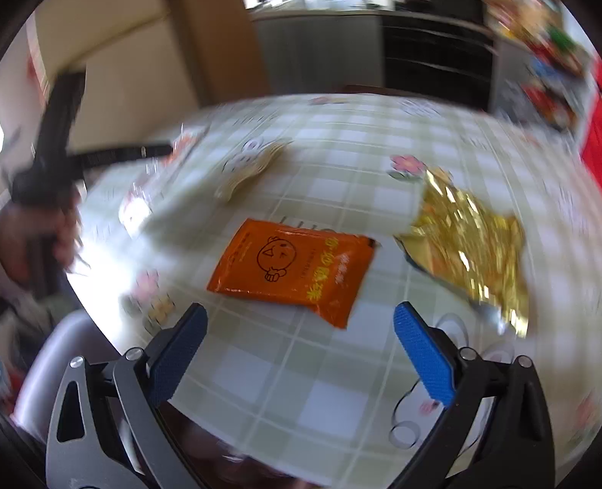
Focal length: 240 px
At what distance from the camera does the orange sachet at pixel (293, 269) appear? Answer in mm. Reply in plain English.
The orange sachet at pixel (293, 269) appears at a camera distance of 170 millimetres.
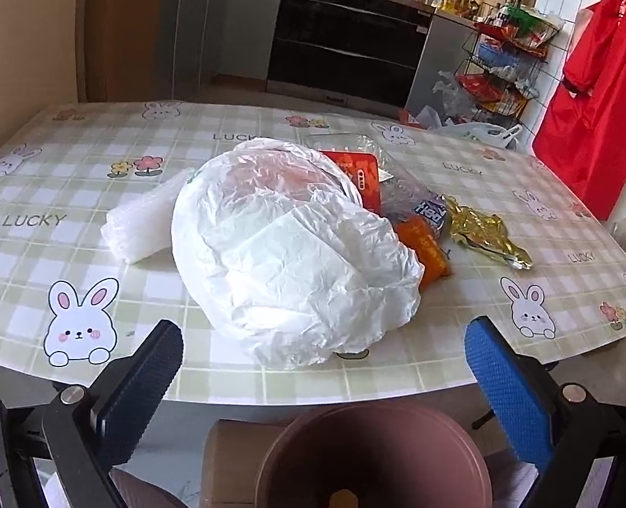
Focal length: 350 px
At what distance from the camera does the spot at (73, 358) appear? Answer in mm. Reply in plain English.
The spot at (73, 358) appears at a camera distance of 229 millimetres.
